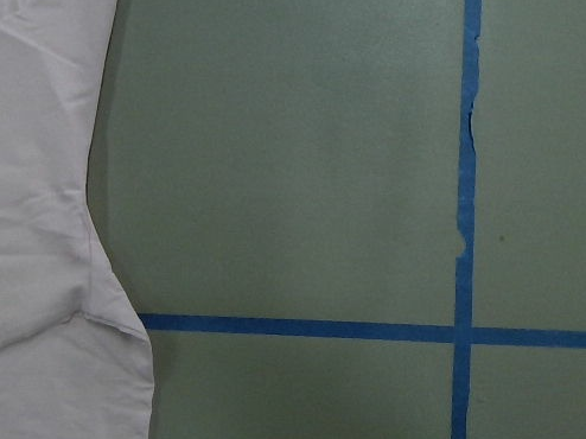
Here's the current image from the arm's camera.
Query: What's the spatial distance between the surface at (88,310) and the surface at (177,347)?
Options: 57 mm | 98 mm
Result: 57 mm
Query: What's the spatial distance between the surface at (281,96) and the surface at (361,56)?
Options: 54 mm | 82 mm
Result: 54 mm
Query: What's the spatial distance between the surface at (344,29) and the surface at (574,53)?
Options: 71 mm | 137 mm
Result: 137 mm
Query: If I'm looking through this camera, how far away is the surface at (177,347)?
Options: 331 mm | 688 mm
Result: 331 mm
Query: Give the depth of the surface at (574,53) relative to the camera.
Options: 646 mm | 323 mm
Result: 323 mm
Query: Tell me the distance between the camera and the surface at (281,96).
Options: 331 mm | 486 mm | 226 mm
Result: 331 mm
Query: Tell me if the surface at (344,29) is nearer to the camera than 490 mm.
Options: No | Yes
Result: Yes
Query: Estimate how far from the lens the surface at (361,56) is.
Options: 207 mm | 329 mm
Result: 329 mm
